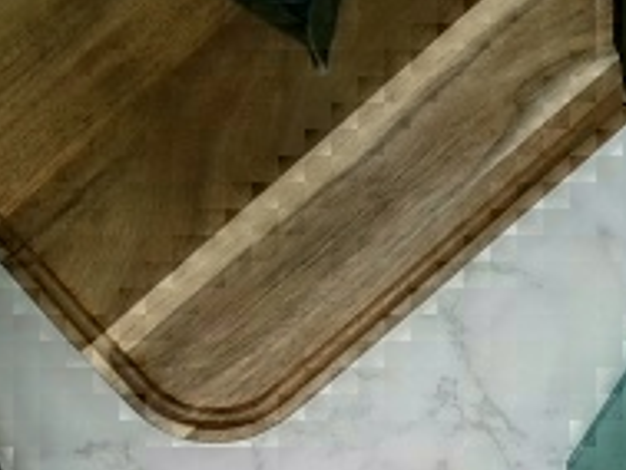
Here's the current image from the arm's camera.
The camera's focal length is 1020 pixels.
Q: Need depth of the dark wooden serving tray at (110, 143) from the camera. Answer in millimeters. Digits only.
A: 491
Q: depth from camera for the spot at pixel (594, 140)
Answer in millimeters. Digits only.
A: 493
Q: What depth would a depth sensor at the camera report for the spot at pixel (382, 375) in millimeters? Digits only.
A: 498
Q: Guess how far the spot at pixel (471, 44) is from the lens. Answer in millimeters. Digits only.
A: 492
Q: Taking depth into account, what's the distance between the spot at pixel (382, 375) and the spot at pixel (584, 216) in millimeters? Digits only.
A: 125
Q: I'm wondering how far the spot at pixel (471, 44) is from the dark wooden serving tray at (110, 143). Answer in millimeters. Digits only.
A: 180
Q: Need depth of the spot at pixel (306, 408) from the camera. Answer in millimeters. Digits only.
A: 498
